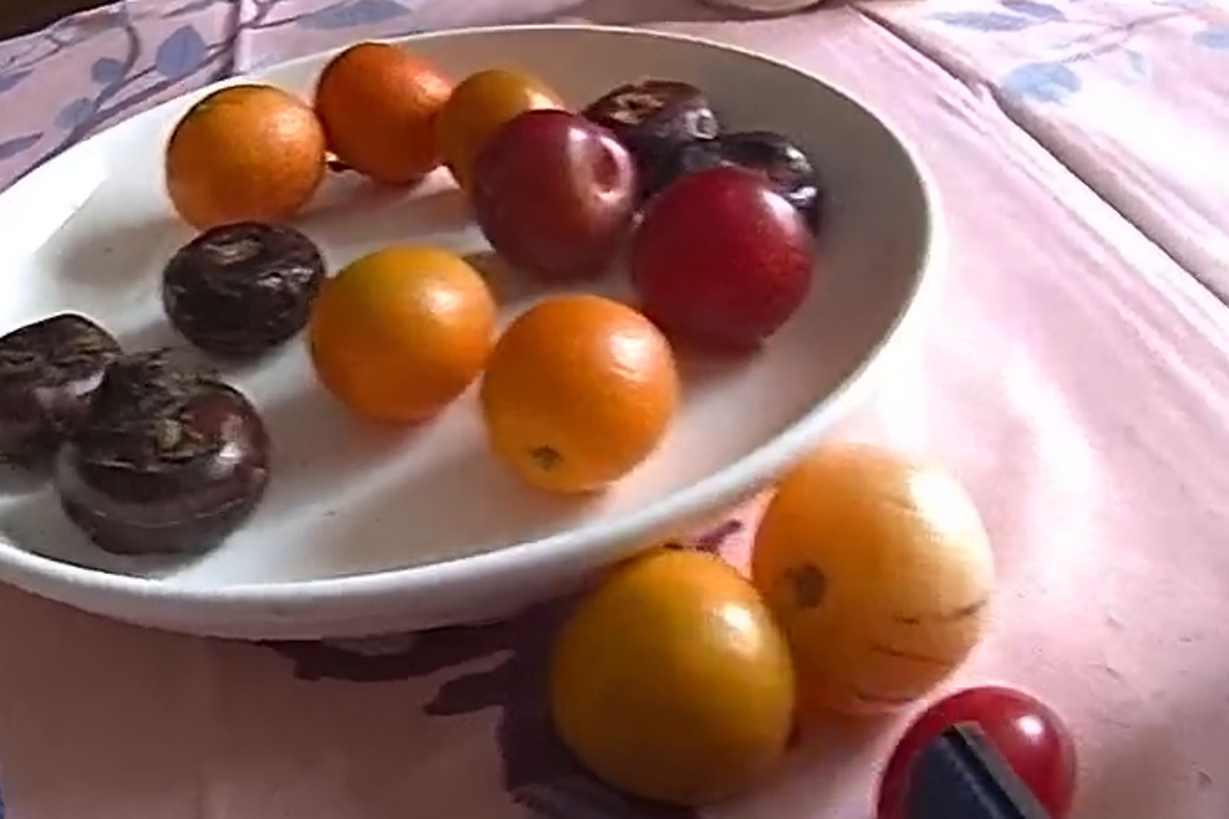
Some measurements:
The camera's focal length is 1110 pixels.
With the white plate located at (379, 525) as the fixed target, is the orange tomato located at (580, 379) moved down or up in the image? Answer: down
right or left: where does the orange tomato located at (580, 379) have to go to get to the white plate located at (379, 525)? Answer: left
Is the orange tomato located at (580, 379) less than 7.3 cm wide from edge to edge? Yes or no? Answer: yes
